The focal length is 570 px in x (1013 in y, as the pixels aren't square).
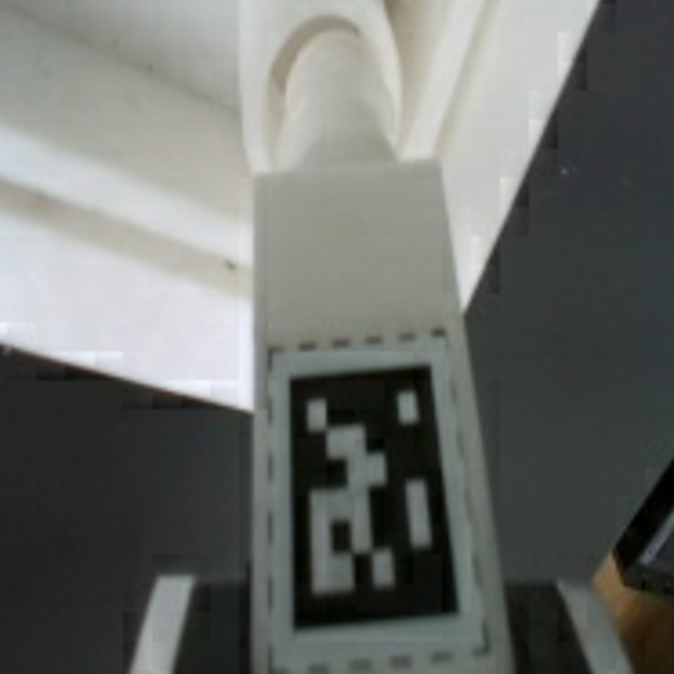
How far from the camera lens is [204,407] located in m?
0.185

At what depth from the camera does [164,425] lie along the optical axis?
185 mm

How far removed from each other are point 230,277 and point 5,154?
4.6 cm

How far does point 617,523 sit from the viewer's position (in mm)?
261

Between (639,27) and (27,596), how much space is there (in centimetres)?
22.3

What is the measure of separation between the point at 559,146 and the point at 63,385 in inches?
6.00

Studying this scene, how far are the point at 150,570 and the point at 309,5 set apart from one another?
0.152 metres

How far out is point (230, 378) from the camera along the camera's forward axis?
0.461 feet

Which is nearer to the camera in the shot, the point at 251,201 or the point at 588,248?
the point at 251,201

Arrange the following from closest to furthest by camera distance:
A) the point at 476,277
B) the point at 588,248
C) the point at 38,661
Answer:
the point at 476,277 < the point at 588,248 < the point at 38,661

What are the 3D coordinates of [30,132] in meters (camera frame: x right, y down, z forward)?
(-0.060, -0.023, 0.112)

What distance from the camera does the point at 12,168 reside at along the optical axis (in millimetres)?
112

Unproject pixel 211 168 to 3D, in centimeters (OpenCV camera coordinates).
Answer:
(-2.9, -2.2, 13.0)

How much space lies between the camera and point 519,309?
0.194 meters

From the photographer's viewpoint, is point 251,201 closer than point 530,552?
Yes

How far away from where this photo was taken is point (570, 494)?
0.803ft

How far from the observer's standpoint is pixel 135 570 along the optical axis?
210mm

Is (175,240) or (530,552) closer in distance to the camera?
(175,240)

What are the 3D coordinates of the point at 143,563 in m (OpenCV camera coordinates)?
(-0.070, 0.046, 0.209)

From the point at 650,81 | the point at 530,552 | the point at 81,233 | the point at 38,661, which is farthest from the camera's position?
the point at 530,552

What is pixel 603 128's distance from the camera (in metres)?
0.170

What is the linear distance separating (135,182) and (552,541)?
8.13 inches

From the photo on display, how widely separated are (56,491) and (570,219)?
0.173 meters
